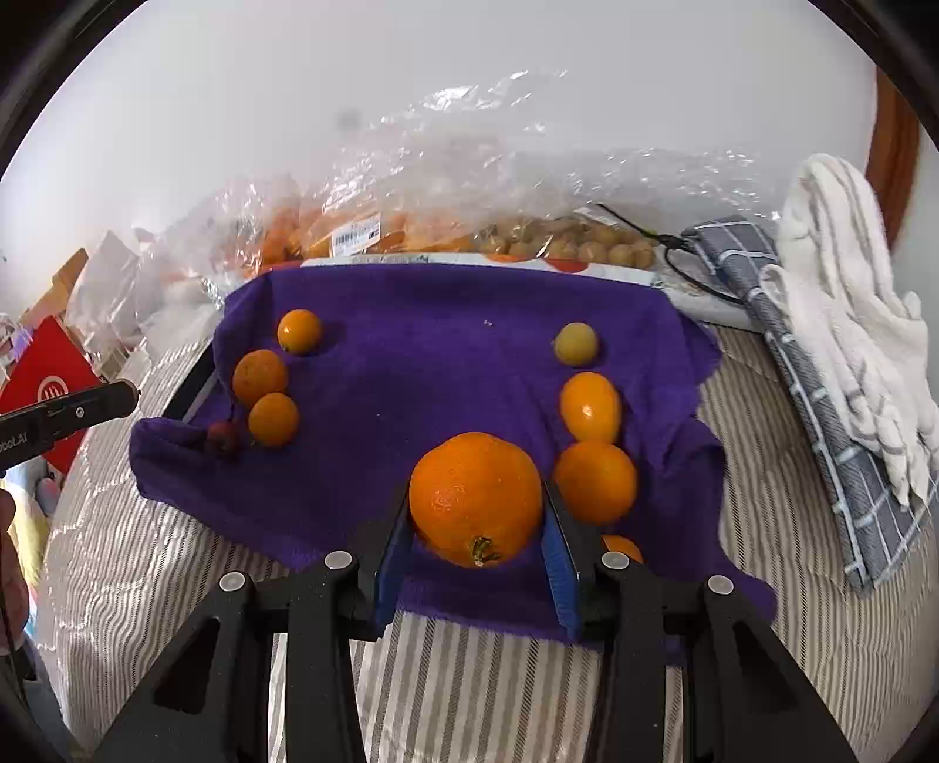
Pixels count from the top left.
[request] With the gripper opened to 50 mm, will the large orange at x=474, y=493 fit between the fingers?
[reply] yes
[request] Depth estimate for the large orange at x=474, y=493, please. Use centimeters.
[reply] Looking through the camera, the large orange at x=474, y=493 is about 9.9 cm away.
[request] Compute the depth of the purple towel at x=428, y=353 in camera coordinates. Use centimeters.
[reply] The purple towel at x=428, y=353 has a depth from the camera of 23.4 cm.
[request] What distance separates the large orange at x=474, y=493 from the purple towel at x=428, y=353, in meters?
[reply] The straight-line distance between the large orange at x=474, y=493 and the purple towel at x=428, y=353 is 0.149 m.
